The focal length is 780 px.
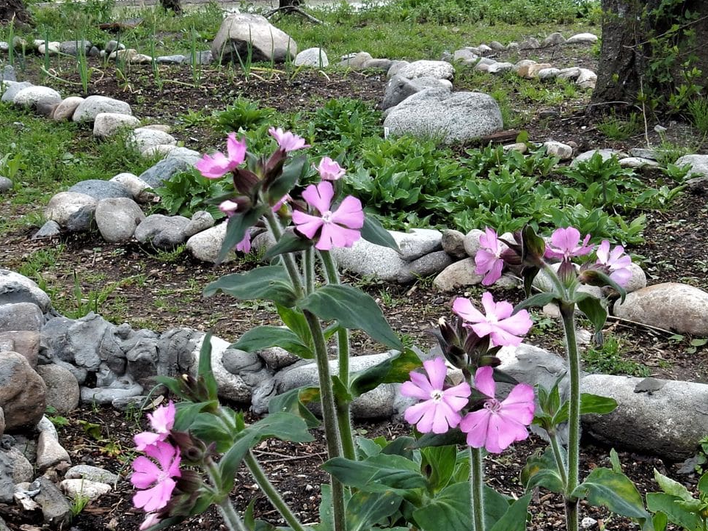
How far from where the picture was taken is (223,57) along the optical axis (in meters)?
8.29

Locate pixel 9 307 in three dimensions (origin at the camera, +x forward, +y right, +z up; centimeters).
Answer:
(324, -145, -18)

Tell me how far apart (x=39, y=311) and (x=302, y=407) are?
2280mm

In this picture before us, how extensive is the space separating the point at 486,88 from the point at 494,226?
11.7ft

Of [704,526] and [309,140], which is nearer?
[704,526]

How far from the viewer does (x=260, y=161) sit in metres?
1.18

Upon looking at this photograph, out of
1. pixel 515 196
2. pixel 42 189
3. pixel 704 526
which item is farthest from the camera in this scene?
pixel 42 189

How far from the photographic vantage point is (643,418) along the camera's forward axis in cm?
270

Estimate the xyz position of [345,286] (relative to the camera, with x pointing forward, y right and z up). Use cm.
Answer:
(119, -1, -3)

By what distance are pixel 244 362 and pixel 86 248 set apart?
1.76 m

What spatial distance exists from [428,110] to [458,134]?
288 mm

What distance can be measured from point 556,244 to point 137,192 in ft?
13.2

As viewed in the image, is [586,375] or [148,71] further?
[148,71]

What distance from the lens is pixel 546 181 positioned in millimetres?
4559

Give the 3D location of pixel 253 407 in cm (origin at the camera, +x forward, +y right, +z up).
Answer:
(308, -40, -56)

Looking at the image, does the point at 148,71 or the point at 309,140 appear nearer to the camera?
the point at 309,140

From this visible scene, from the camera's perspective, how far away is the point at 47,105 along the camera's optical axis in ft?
21.9

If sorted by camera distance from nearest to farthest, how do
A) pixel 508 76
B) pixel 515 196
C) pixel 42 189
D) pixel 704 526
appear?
pixel 704 526
pixel 515 196
pixel 42 189
pixel 508 76

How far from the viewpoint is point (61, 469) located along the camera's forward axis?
263 cm

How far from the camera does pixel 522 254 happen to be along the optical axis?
4.21 ft

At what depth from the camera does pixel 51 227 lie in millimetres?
4497

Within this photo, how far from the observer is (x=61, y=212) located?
4.54 metres

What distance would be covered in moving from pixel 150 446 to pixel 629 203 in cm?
385
